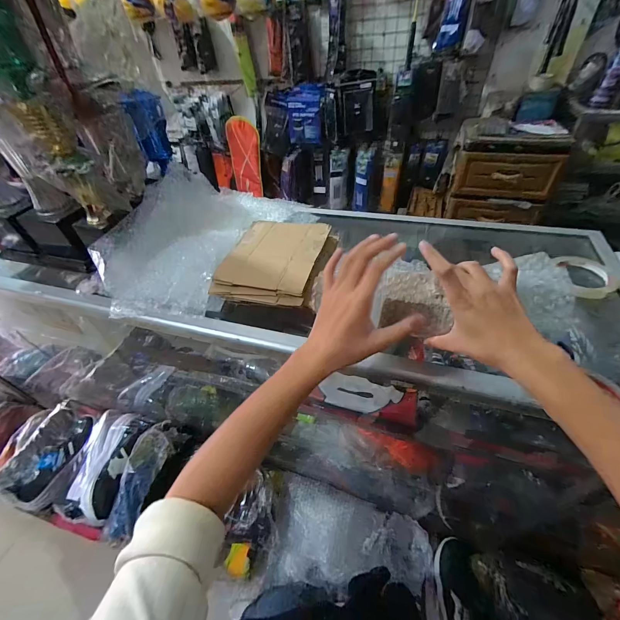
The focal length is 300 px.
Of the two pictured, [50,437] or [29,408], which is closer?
[50,437]

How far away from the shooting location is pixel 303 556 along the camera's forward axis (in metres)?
0.773

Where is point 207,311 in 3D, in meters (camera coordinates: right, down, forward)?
(-0.173, 0.002, 0.504)

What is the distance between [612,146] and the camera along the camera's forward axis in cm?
136.5

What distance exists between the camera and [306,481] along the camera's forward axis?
0.893 metres

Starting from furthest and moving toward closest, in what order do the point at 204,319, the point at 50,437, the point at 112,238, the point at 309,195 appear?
the point at 309,195
the point at 50,437
the point at 112,238
the point at 204,319

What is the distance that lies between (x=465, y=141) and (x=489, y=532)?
1528mm

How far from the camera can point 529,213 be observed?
55.83 inches

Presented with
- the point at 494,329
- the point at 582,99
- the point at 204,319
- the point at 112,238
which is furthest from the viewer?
the point at 582,99

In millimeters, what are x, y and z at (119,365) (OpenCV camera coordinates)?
(-726, 211, 1138)

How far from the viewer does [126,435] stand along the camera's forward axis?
36.14 inches

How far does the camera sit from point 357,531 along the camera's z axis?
0.805m

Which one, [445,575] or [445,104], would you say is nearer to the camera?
[445,575]

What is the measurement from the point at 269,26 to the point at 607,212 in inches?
78.07

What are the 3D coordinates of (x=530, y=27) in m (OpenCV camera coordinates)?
(0.984, -1.261, 1.335)

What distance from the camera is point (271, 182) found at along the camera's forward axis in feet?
6.686

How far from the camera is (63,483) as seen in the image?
897mm

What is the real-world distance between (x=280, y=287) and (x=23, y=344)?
163.2 cm

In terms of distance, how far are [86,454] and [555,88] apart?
2338mm

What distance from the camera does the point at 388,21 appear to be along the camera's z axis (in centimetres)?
152.8

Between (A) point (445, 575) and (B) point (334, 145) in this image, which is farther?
(B) point (334, 145)

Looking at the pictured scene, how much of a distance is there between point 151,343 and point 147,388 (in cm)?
21.2

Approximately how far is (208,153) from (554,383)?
2334 mm
